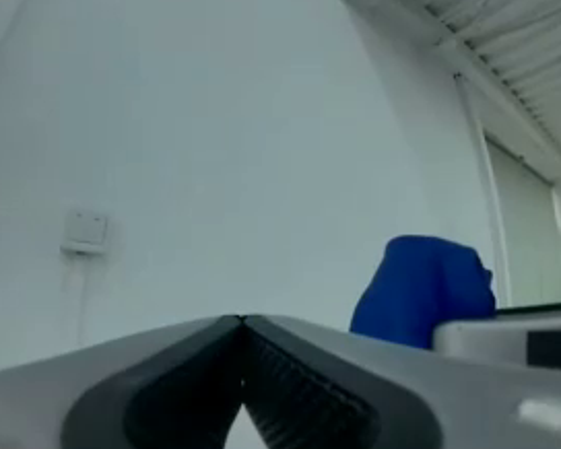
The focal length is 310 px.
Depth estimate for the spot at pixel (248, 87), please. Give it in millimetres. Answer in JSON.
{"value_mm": 796}
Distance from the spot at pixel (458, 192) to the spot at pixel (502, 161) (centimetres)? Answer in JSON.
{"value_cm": 166.9}
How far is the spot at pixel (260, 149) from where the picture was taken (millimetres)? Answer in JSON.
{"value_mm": 791}
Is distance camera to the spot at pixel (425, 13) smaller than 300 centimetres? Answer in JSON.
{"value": true}
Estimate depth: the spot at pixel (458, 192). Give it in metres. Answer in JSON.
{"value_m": 1.468}
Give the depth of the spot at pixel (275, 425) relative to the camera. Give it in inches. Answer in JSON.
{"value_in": 3.9}
